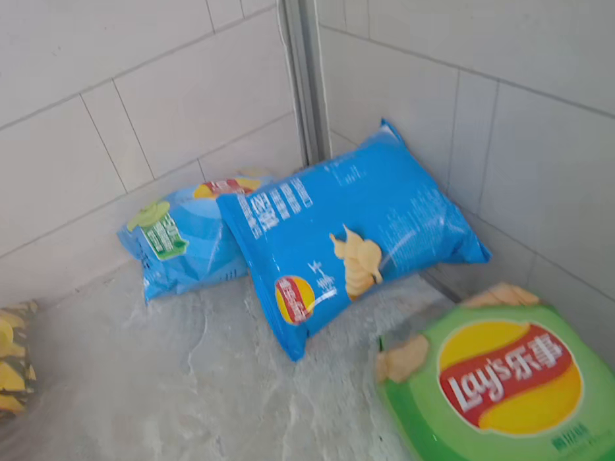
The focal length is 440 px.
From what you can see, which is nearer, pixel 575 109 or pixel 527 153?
pixel 575 109

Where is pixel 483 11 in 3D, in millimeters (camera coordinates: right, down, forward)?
(121, -144, 349)

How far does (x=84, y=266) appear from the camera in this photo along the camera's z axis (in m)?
0.524

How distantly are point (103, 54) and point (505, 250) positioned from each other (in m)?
0.424

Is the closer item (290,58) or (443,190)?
(443,190)

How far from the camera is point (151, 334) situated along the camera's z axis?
1.448 ft

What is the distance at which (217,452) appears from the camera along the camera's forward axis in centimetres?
34.5

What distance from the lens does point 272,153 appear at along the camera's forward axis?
598mm

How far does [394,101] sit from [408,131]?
31 millimetres

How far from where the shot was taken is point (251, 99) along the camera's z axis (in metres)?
0.547

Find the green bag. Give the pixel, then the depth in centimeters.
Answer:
(540, 425), 26.6 centimeters

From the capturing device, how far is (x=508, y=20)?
1.103ft

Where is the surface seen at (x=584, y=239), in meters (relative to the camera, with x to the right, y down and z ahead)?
(0.197, 0.008, 0.356)

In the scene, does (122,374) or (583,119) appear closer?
(583,119)

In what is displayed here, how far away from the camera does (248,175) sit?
1.917ft

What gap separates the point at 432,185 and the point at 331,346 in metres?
0.162

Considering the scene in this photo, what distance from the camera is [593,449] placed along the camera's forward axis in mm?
254

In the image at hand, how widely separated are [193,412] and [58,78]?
331 millimetres
